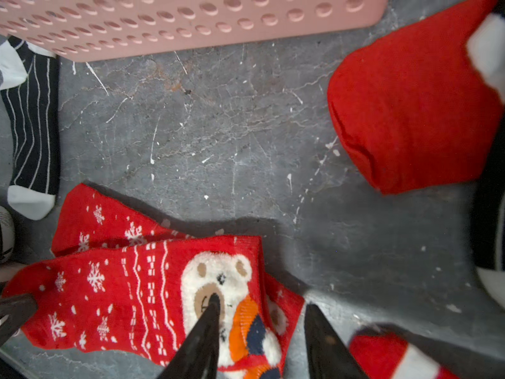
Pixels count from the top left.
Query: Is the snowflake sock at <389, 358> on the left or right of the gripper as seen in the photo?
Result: right
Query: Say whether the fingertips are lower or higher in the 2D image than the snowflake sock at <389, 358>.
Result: higher
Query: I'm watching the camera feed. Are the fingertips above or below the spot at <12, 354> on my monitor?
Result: above
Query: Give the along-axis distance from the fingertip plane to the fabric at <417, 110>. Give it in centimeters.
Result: 5.7cm
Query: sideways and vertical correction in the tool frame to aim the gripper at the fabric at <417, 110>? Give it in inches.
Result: 3.1in right, then 2.9in up
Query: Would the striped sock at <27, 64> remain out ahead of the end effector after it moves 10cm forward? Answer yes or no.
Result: yes
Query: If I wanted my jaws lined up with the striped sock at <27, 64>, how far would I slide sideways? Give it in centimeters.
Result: 25.8cm left
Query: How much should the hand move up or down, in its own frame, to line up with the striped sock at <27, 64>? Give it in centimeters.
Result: 10.0cm up
